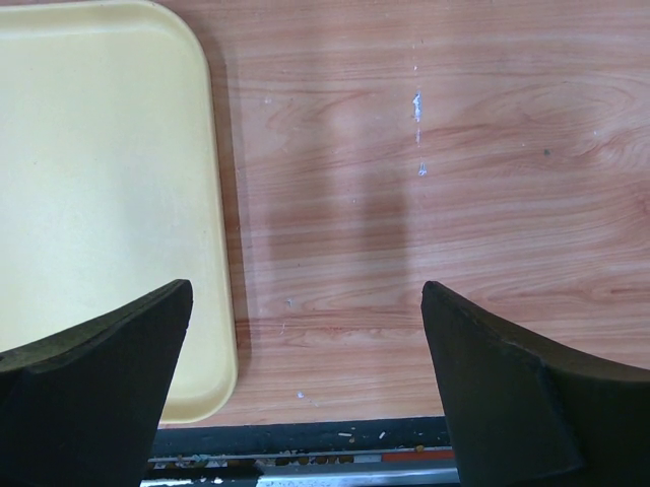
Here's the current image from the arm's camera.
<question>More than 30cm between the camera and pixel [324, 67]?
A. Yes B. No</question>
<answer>B. No</answer>
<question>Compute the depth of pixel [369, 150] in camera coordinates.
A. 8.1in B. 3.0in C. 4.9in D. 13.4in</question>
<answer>A. 8.1in</answer>
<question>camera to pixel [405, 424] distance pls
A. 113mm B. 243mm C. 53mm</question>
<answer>B. 243mm</answer>
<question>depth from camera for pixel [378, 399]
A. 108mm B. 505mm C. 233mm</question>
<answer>C. 233mm</answer>
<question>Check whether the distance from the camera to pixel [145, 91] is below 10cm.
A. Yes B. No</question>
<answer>B. No</answer>
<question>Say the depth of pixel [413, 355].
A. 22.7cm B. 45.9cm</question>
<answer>A. 22.7cm</answer>
